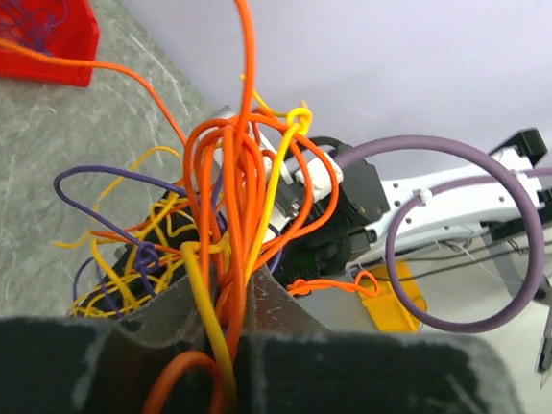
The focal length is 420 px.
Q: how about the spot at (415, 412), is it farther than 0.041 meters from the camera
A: No.
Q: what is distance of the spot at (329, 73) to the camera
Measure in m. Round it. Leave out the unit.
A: 0.68
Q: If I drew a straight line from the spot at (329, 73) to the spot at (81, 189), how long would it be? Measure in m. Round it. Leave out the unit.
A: 0.42
